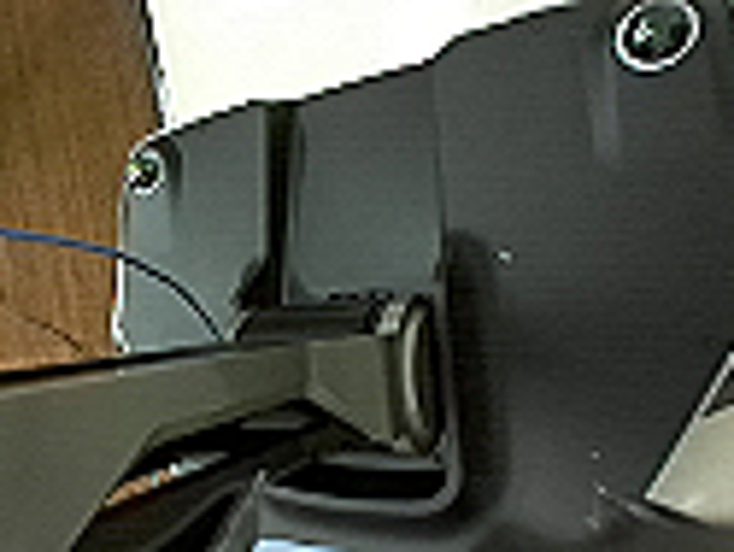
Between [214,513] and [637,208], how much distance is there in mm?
348

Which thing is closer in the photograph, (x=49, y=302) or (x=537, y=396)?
(x=537, y=396)

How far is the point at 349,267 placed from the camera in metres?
0.531

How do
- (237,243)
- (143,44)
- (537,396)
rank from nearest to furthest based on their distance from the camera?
(537,396) < (237,243) < (143,44)

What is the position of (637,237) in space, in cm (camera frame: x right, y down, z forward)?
(19.7, -2.8, 39.1)

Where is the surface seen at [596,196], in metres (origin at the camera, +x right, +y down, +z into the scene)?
(0.173, -0.060, 0.406)

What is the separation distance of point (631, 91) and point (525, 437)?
27.0 centimetres

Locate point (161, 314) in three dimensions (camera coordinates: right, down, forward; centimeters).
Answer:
(-23.4, 4.4, 59.9)

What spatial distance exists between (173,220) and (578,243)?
0.439 m

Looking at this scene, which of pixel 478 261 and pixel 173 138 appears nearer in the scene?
pixel 478 261

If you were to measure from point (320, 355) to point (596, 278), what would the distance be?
8.74 inches

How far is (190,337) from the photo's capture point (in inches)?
22.70

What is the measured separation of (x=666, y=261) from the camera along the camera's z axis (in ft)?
1.250

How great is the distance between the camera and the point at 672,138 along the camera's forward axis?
1.268 ft

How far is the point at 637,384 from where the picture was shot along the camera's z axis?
0.376 meters

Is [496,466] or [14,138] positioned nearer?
[496,466]

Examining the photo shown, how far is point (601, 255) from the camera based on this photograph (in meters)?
0.399

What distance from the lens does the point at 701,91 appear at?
1.244 ft

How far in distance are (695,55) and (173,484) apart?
0.429 m

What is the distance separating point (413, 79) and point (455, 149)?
0.403 feet

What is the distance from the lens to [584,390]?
0.388 m

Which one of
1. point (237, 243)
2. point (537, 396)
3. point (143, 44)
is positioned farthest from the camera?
point (143, 44)

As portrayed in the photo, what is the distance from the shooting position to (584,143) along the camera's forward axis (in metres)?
0.412
